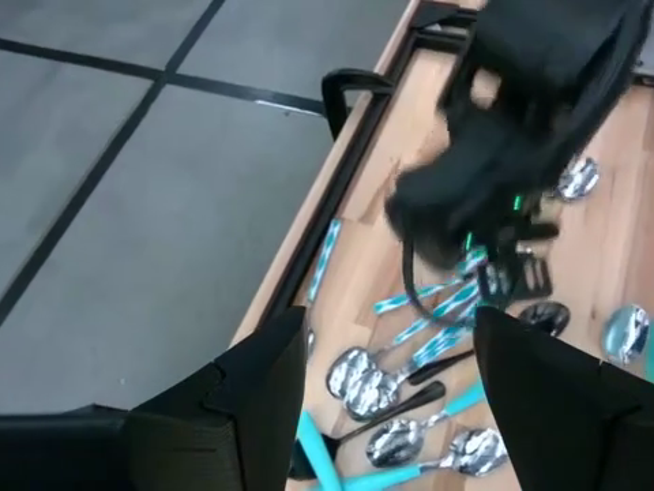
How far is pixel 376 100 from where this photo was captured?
1.932 feet

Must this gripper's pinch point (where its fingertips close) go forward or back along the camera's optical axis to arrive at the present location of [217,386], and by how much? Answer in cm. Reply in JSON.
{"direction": "back", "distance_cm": 4.2}

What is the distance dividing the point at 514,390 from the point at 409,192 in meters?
0.178

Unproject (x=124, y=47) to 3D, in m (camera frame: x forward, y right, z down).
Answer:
(2.174, -0.972, -0.955)

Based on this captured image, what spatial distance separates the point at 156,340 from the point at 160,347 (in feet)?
0.095

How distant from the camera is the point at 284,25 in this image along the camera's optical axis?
6.657ft

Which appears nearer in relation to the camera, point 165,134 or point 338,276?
point 338,276

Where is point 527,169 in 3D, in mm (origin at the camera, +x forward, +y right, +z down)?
(233, 109, -41)

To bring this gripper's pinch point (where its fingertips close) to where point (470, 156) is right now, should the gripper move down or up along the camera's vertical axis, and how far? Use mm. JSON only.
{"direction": "up", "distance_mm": 70}

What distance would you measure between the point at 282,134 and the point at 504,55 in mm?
1577

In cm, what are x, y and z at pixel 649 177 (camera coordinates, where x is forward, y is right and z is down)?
(48.0, 36.7, -7.7)

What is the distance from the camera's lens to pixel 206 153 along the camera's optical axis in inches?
69.55

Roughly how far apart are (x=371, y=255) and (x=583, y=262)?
22.8 centimetres

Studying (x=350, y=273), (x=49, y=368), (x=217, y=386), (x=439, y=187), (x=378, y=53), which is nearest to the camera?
(x=217, y=386)

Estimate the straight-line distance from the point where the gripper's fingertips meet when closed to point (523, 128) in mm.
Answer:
172

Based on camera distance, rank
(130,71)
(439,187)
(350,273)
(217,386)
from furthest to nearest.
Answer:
(130,71)
(350,273)
(439,187)
(217,386)

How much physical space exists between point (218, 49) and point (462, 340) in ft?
6.474

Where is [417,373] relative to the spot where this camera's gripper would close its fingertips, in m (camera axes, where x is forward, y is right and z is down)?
(0.325, 0.074, 0.107)

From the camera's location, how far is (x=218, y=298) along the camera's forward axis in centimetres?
147.7

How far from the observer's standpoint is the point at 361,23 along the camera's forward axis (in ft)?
6.362

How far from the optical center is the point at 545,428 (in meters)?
0.072

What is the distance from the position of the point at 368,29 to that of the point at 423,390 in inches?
72.48

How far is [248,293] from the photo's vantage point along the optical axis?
4.804ft

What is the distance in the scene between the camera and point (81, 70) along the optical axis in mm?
2153

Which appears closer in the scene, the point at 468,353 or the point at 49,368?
the point at 468,353

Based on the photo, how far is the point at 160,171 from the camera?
176.7cm

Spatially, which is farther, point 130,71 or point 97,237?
point 130,71
